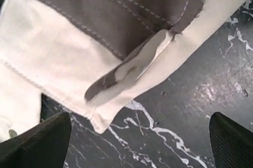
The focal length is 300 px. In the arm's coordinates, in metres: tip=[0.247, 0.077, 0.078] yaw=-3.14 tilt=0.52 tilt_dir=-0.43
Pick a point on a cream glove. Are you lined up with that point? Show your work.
Cream glove: pixel (107, 16)
Going straight down, the gripper lands at: (185, 59)
Offset right in the picture ≈ -0.059 m
Offset up in the picture ≈ 0.016 m
Picture right, in the arm's axes = (cos(yaw), sin(yaw)) = (cos(-3.14), sin(-3.14)) = (-1.000, -0.002)
Picture up, in the arm's axes = (-sin(yaw), cos(yaw)) = (0.002, -1.000)
Move = offset right * picture right + offset up * picture up = -0.059 * (-1.000, -0.002) + 0.016 * (0.002, -1.000) = (0.059, -0.016) m
Goal = tip + move = (0.247, 0.077) + (0.059, -0.016) = (0.306, 0.061) m
Distance to move = sqrt(0.059^2 + (-0.016)^2) = 0.061 m
Lined up (within 0.02 m)? 0.061 >= 0.02, so no
